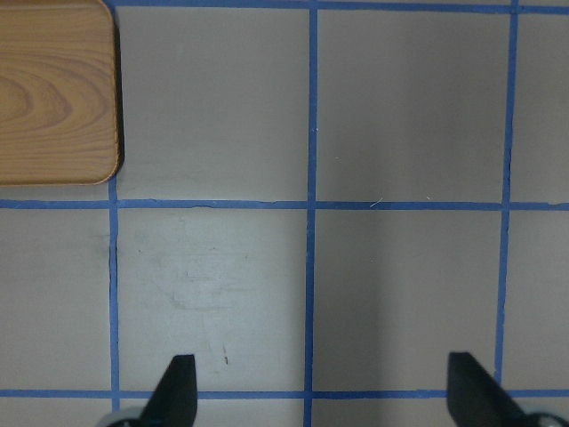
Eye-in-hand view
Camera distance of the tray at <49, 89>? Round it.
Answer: 19in.
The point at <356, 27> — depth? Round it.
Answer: 19in.
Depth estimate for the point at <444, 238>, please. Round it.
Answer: 20in.
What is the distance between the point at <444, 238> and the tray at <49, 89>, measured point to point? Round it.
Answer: 20in.
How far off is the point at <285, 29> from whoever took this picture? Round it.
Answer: 19in.
